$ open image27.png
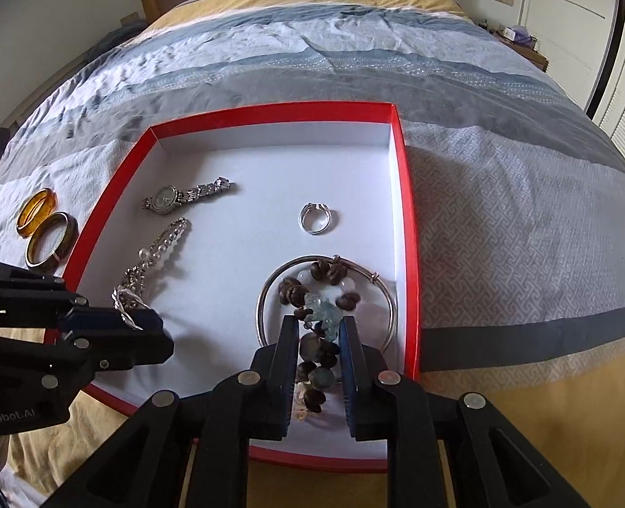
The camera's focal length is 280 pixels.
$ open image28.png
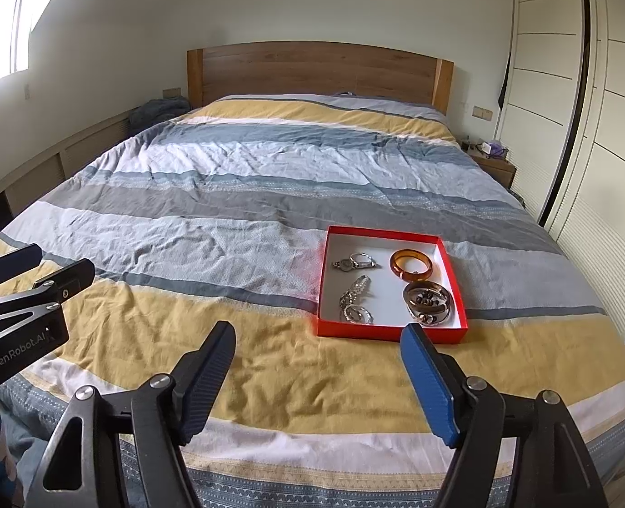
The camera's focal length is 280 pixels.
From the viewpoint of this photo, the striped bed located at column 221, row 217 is 0.559 m away.
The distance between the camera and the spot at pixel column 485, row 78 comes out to 1.455 m.
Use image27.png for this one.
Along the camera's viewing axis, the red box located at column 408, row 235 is 0.121 m out.
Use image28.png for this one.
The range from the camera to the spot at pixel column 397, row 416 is 0.263 m.
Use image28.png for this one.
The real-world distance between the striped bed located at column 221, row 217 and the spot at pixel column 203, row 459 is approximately 0.457 m.
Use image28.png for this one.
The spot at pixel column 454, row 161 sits 1.014 m from the camera.
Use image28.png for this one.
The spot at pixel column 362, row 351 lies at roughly 0.330 m from the camera.
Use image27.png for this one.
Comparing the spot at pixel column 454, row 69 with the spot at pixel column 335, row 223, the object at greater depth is the spot at pixel column 454, row 69.
